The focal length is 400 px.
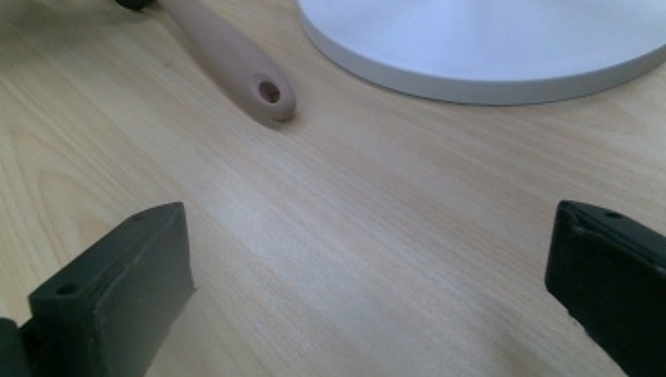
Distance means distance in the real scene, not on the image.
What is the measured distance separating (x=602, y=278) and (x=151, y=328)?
0.287 ft

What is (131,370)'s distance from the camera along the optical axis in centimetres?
6.7

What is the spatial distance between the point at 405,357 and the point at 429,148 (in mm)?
79

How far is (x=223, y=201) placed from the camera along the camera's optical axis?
0.503 feet

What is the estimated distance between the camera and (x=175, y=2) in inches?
8.29

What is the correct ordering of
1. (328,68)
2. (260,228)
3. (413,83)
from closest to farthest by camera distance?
(260,228)
(413,83)
(328,68)

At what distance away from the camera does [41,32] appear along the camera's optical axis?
24.9 centimetres

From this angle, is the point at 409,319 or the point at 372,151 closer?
the point at 409,319

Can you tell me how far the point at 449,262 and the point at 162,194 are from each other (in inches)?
4.43

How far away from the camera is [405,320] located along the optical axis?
0.390ft

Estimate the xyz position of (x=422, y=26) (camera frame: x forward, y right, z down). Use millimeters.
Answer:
(185, 41, -75)

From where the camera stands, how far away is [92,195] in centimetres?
16.3

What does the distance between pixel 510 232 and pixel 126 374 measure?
0.12m

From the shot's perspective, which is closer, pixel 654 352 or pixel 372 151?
pixel 654 352

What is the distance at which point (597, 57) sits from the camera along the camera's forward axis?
15.7 cm

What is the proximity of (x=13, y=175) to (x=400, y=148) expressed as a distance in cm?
17.0

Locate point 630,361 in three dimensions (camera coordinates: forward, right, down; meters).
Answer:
(0.073, 0.055, 0.032)

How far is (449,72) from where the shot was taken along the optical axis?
16.3cm

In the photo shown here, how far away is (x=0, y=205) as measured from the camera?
0.17 m

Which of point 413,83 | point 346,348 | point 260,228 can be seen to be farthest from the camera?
point 413,83

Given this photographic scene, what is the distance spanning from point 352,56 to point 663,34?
126mm

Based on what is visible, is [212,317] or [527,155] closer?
[212,317]

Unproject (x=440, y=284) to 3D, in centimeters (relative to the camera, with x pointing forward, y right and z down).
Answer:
(12.4, 3.4, 3.0)
